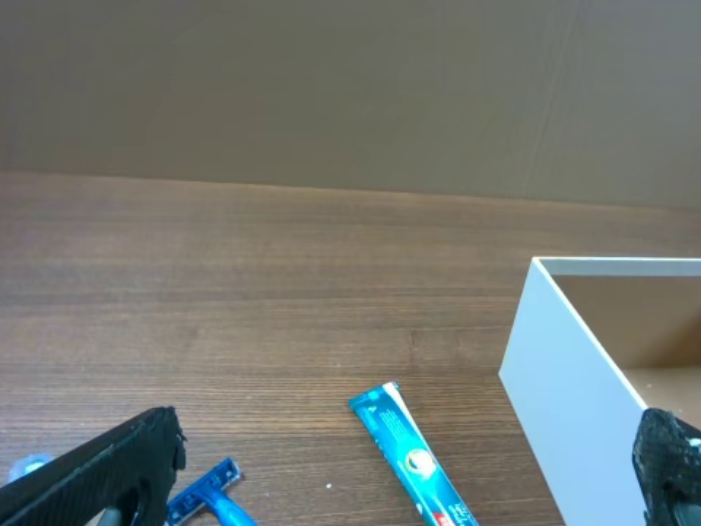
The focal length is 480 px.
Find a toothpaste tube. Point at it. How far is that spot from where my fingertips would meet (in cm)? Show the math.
Where the fingertips would meet: pixel (404, 432), depth ≈ 9.5 cm
Toothpaste tube: pixel (381, 409), depth ≈ 29.9 cm
Ahead = object depth - fingertip depth = 29.9 - 9.5 = 20.4 cm
Right of the fingertips ≈ -1.6 cm
Down from the fingertips ≈ 5.8 cm
Distance = √(ahead² + right² + down²) = √(20.4² + (-1.6)² + 5.8²) = 21.3 cm
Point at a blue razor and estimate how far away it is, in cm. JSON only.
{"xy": [202, 496], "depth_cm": 23.7}
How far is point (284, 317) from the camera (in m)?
0.381
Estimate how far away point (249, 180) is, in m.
0.590
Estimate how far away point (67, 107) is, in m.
0.520
